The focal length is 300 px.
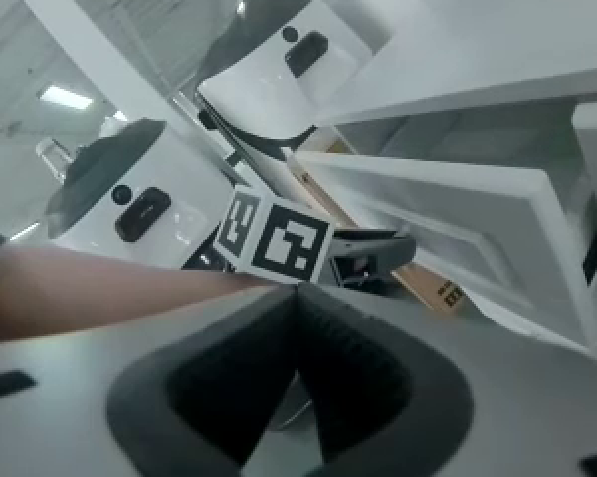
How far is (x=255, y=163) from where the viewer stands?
110.6 centimetres

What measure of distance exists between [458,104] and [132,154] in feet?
2.662

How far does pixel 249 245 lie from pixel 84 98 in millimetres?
3795

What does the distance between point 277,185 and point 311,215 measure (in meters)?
0.867

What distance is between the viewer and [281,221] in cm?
23.7

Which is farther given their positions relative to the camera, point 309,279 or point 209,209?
point 209,209

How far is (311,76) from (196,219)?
21.14 inches

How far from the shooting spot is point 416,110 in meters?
0.237

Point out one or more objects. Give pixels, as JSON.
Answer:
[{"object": "drawer", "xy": [460, 217]}]

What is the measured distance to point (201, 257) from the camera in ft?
2.753

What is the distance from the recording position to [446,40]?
0.839 feet

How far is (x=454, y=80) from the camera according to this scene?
19.5 centimetres

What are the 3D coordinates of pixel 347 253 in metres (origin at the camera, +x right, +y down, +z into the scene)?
(0.044, 0.014, 0.277)

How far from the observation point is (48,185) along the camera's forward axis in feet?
14.101

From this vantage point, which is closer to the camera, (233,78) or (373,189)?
(373,189)

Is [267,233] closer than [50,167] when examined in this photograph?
Yes

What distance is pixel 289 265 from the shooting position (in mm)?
245

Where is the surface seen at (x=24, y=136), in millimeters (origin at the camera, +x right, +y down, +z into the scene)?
(-3203, -946, 2656)
